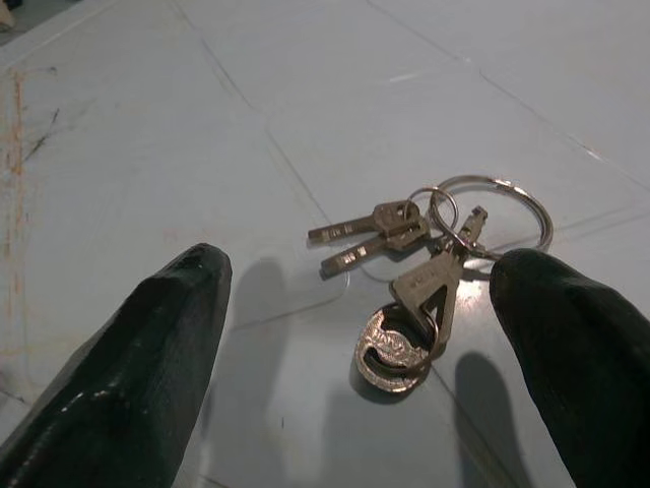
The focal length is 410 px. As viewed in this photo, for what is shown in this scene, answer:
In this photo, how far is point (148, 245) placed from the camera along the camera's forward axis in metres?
0.152

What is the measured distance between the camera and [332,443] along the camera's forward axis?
0.339ft

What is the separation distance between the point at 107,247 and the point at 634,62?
0.248m

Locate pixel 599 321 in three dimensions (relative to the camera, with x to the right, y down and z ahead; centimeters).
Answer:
(4.4, 1.3, 6.7)

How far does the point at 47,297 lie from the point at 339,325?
3.98 inches

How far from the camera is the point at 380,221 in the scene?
0.478 ft

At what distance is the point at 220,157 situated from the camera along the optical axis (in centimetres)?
18.1

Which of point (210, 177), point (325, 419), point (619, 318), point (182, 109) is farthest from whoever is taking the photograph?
point (182, 109)

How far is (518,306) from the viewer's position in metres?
0.092

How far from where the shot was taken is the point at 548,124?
6.87 inches

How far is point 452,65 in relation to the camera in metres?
0.212

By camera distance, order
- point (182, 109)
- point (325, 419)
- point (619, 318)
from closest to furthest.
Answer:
point (619, 318)
point (325, 419)
point (182, 109)

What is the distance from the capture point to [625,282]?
0.406ft

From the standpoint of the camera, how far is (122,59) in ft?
0.816

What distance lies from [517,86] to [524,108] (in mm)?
18

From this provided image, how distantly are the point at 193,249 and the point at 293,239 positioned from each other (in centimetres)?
5.2

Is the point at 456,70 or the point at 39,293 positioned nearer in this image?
the point at 39,293

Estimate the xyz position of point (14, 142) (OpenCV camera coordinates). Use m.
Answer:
(-0.153, -0.047, 0.203)

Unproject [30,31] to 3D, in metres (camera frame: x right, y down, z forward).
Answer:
(-0.207, -0.146, 0.291)

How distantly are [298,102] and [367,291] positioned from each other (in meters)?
0.113

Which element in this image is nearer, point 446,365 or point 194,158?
point 446,365

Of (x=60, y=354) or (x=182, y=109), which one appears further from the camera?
(x=182, y=109)

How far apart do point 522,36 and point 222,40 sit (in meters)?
0.173
